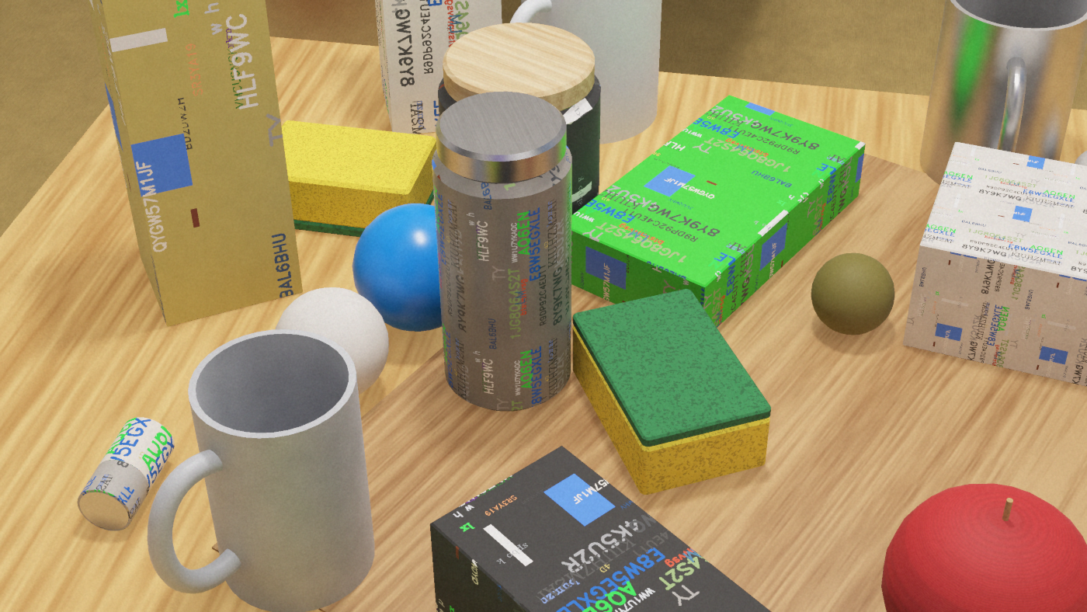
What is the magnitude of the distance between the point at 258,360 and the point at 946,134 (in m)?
0.450

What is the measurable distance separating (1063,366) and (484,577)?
34.5cm

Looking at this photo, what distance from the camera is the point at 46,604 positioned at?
67.9 cm

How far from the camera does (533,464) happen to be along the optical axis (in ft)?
2.121

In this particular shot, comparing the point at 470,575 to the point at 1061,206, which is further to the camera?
the point at 1061,206

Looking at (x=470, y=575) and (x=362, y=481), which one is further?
(x=362, y=481)

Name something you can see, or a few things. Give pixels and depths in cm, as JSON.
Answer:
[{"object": "ball", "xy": [401, 267], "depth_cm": 78.0}, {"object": "mug", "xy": [1004, 78], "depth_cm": 86.8}]

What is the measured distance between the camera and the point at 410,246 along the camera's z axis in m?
0.781

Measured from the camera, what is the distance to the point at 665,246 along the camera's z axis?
0.819 meters

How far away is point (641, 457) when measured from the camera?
71.2cm

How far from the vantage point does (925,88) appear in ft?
7.666

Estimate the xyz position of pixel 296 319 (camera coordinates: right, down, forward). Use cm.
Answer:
(-11.9, 0.7, 75.0)

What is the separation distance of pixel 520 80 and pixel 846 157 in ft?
0.659

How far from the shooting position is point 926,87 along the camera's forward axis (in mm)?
2338

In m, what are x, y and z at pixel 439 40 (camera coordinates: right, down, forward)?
(-0.063, -0.161, 0.945)

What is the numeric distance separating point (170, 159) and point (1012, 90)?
1.463ft

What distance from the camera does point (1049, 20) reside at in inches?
36.06

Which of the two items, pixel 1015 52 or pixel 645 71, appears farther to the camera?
pixel 645 71
